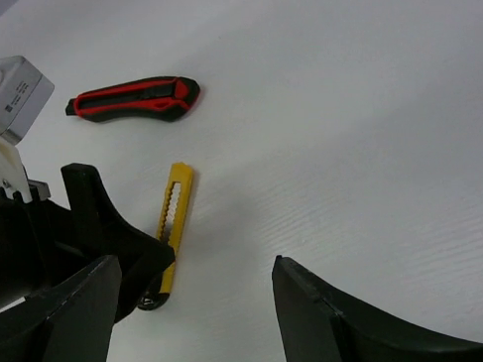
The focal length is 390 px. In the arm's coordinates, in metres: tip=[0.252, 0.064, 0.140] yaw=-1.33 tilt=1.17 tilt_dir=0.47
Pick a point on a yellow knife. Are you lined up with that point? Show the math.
Yellow knife: pixel (171, 222)
Spot straight below the gripper: (297, 285)
Gap right in the picture ≈ -0.102 m
Gap up in the picture ≈ 0.056 m
Picture right, in the arm's axes = (cos(yaw), sin(yaw)) = (cos(-1.33), sin(-1.33)) = (0.238, -0.971)
Picture up, in the arm's axes = (-sin(yaw), cos(yaw)) = (0.971, 0.238)
Move = gap right * picture right + gap up * picture up = -0.102 * (0.238, -0.971) + 0.056 * (0.971, 0.238) = (0.030, 0.112) m
Goal = tip + move = (0.252, 0.064) + (0.030, 0.112) = (0.282, 0.176) m
Distance to move = sqrt(0.030^2 + 0.112^2) = 0.116 m
Lined up (within 0.02 m)? 0.116 >= 0.02, so no
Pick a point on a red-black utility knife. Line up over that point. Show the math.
Red-black utility knife: pixel (134, 98)
Spot straight below the gripper: (297, 285)
Gap right in the picture ≈ -0.137 m
Gap up in the picture ≈ 0.177 m
Picture right, in the arm's axes = (cos(yaw), sin(yaw)) = (cos(-1.33), sin(-1.33)) = (0.238, -0.971)
Picture up, in the arm's axes = (-sin(yaw), cos(yaw)) = (0.971, 0.238)
Move = gap right * picture right + gap up * picture up = -0.137 * (0.238, -0.971) + 0.177 * (0.971, 0.238) = (0.139, 0.175) m
Goal = tip + move = (0.252, 0.064) + (0.139, 0.175) = (0.391, 0.239) m
Distance to move = sqrt(0.139^2 + 0.175^2) = 0.223 m
Lined up before moving (within 0.02 m)? 0.223 >= 0.02, so no
